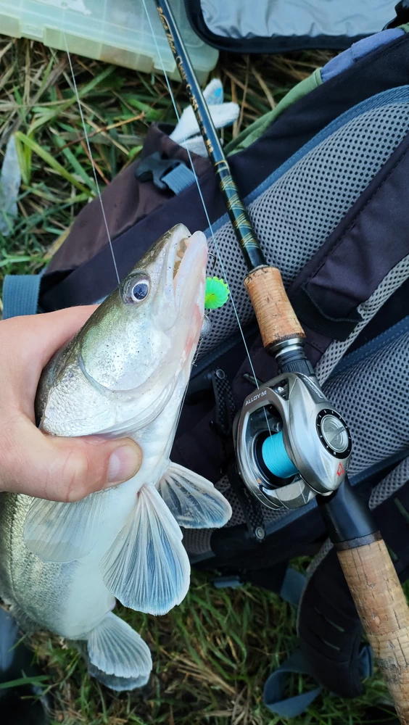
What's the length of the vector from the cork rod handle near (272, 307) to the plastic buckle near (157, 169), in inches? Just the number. 6.6
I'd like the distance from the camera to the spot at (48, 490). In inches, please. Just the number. 14.0
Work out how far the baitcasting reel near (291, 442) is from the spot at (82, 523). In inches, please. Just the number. 5.2
